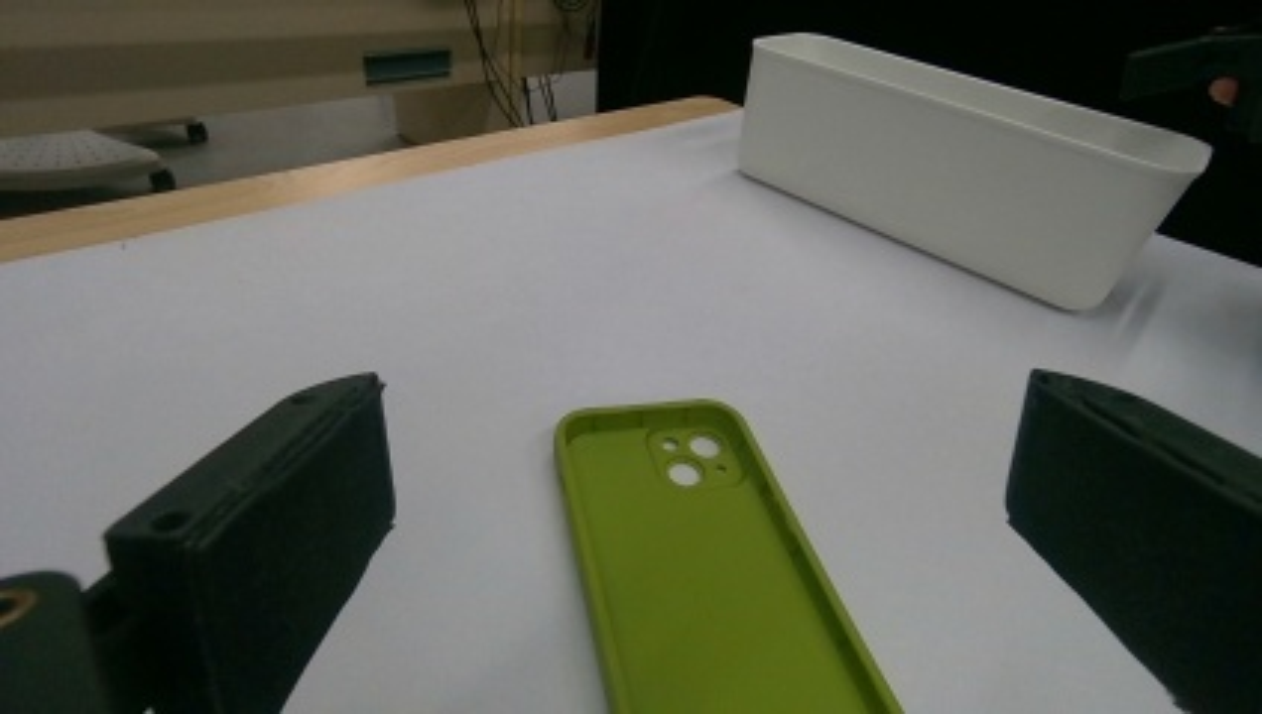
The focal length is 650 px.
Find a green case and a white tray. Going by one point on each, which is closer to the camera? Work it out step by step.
Green case: pixel (724, 632), depth ≈ 19.4 cm
White tray: pixel (1028, 185), depth ≈ 36.7 cm
Depths: 19.4 < 36.7
Answer: green case
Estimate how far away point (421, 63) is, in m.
1.48
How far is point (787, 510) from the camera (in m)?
0.23
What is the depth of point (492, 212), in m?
0.40
